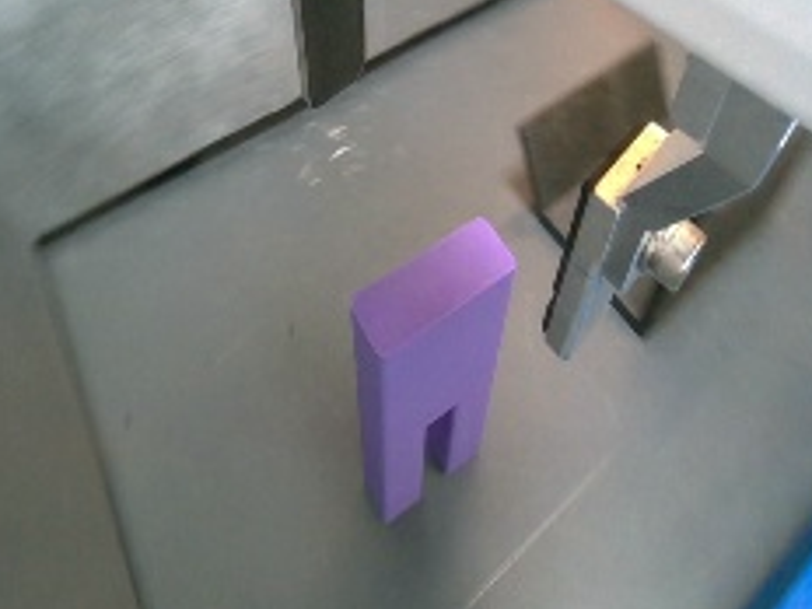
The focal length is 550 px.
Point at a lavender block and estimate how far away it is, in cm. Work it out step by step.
Position in the image: (435, 362)
Endpoints: (386, 520), (444, 239)
Apparent size = sqrt((444 - 386)**2 + (520 - 239)**2) = 287 px
Real size ~ 10.3 cm
Distance = focal length * real size / apparent size = 550 * 10.3 / 287 = 19.7 cm
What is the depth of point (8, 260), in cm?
27.8
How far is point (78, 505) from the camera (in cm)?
22.3
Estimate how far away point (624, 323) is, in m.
0.291
